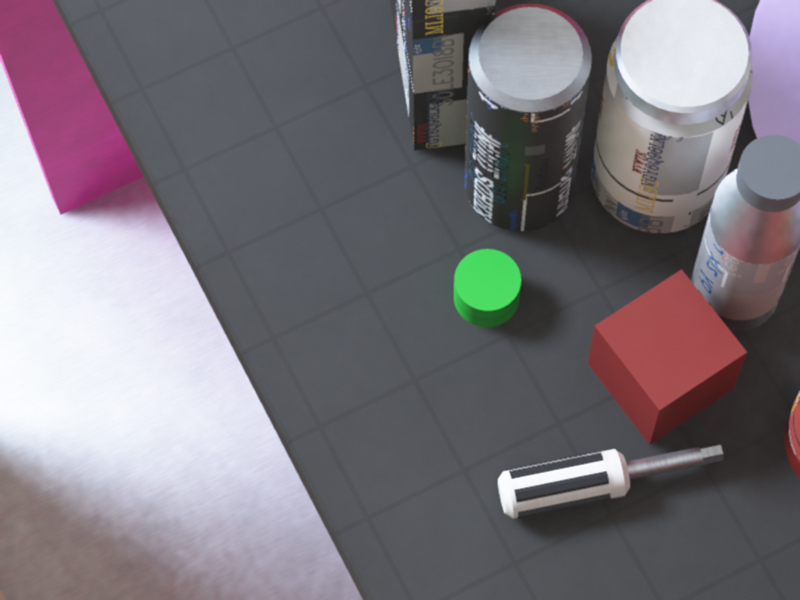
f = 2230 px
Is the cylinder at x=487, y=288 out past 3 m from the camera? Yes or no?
No
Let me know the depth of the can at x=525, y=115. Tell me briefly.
Looking through the camera, the can at x=525, y=115 is about 0.957 m away.
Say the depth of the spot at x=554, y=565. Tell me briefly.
The depth of the spot at x=554, y=565 is 1.012 m.
